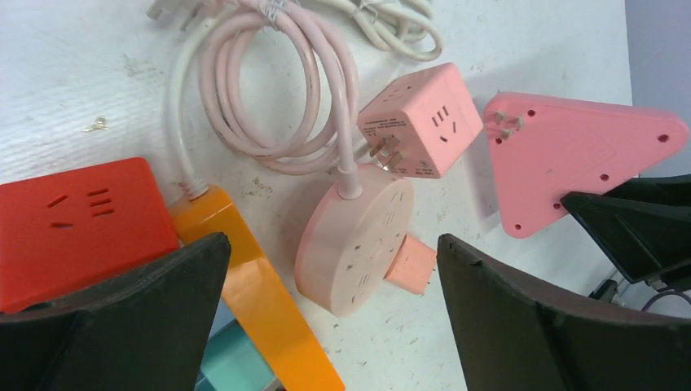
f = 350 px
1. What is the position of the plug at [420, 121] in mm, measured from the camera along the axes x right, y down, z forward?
51, -51, 232
